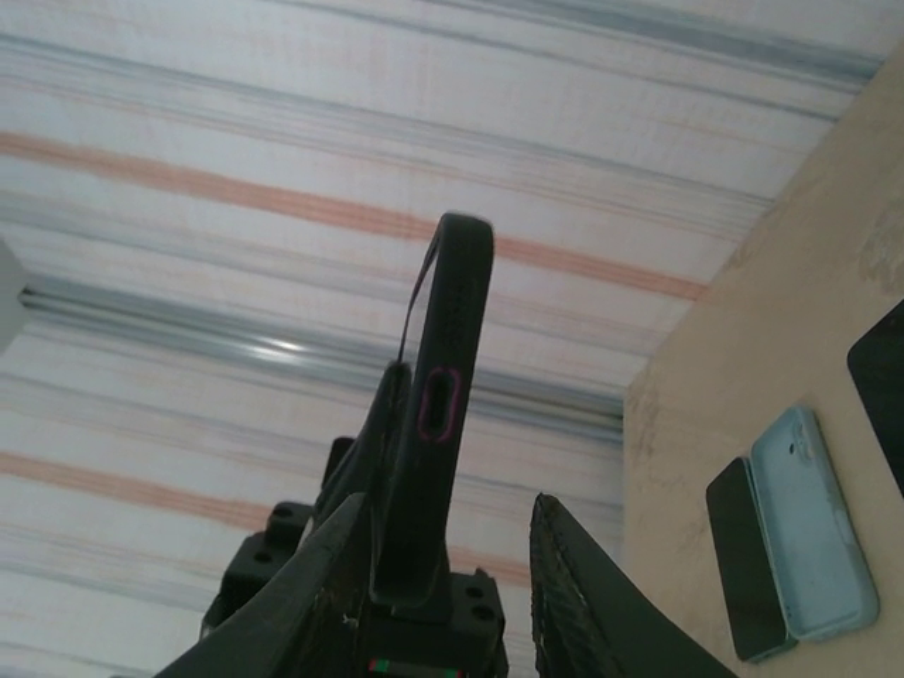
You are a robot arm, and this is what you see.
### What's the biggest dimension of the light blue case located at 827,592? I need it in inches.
6.0 inches

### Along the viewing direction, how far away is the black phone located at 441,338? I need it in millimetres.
100 millimetres

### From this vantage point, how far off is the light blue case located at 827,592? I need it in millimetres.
353 millimetres

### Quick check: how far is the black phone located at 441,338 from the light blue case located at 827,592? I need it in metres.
0.387 metres

